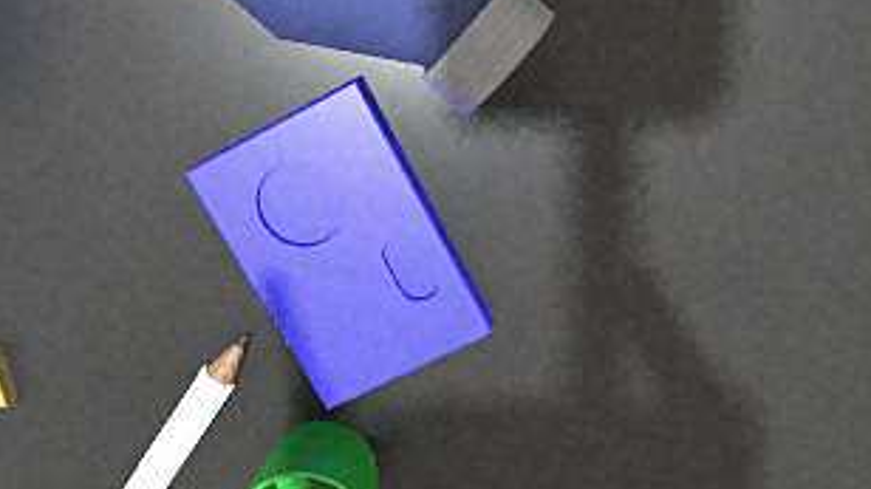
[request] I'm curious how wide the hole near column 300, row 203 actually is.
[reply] Approx. 2.3 centimetres
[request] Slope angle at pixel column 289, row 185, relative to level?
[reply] Approx. 0 degrees
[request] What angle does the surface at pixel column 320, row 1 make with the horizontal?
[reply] Approx. 43 degrees
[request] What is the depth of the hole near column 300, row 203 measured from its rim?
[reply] Approx. 0.4 centimetres
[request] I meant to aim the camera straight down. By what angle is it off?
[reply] Approx. 16 degrees
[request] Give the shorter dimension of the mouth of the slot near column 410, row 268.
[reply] Approx. 1.0 centimetres
